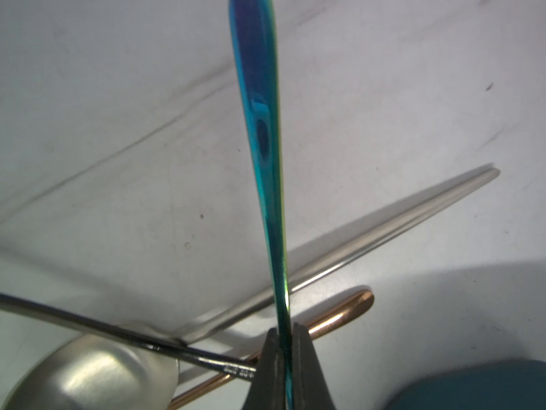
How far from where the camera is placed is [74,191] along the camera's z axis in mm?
80

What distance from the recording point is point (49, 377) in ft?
0.269

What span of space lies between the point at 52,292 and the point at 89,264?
1.7 cm

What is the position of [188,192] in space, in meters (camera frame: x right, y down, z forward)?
(-0.030, -0.004, 0.085)

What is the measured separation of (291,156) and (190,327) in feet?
0.262

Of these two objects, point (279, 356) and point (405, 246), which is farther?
point (405, 246)

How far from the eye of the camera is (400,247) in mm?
106

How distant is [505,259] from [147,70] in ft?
0.604

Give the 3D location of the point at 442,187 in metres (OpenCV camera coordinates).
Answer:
(0.077, -0.007, 0.101)

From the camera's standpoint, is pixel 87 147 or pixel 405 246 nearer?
pixel 87 147

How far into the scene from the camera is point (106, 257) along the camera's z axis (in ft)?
0.286

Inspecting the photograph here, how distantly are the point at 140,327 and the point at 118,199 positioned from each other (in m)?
0.049

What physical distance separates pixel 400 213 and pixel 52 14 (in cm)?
13.5

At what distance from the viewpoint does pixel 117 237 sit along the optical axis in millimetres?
86

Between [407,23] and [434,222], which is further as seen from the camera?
[434,222]

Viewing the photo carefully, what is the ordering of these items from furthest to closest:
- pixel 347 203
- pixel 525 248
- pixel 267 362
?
pixel 525 248 → pixel 347 203 → pixel 267 362

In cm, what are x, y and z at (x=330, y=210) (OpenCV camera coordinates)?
(2.5, 0.2, 9.5)

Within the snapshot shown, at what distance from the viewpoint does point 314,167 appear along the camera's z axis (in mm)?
90

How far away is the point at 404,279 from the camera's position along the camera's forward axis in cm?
11.1

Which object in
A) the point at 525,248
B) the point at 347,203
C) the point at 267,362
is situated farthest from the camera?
the point at 525,248

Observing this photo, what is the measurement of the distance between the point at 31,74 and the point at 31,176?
28 mm

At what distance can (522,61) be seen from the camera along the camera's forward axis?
9.1 cm

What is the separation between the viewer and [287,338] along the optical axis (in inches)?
3.26
